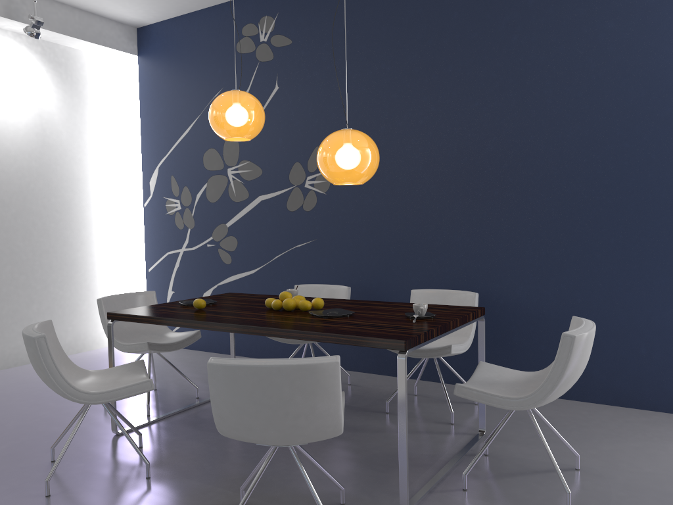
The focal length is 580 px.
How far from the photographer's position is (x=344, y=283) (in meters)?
5.16

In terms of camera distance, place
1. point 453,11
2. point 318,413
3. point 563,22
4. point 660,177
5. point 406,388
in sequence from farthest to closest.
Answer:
point 453,11
point 563,22
point 660,177
point 406,388
point 318,413

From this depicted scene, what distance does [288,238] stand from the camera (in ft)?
17.9

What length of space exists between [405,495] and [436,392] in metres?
1.93

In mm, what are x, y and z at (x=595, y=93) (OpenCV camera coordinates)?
(1779, -1092, 4009)

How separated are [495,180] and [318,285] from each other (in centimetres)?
164

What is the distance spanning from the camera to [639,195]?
12.8 ft

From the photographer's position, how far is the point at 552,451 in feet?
10.7

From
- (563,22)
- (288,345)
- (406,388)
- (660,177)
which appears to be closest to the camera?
(406,388)

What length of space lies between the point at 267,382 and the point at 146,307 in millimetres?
1974

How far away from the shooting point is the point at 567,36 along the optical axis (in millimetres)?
4083

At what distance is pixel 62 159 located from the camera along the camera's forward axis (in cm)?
599

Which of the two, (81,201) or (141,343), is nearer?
(141,343)

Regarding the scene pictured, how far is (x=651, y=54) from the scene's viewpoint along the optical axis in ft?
12.5

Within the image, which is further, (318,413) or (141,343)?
(141,343)

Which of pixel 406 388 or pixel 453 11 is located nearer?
pixel 406 388

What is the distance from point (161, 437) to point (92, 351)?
3.03 metres

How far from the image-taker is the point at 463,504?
2687 millimetres

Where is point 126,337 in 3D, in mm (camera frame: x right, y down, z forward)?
(-1552, 629, 4307)

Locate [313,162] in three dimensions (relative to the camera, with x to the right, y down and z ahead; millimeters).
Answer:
(-211, -816, 5265)

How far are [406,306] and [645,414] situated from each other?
1.79 m

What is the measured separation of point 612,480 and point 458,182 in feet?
7.87

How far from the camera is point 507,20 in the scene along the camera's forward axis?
4298 mm
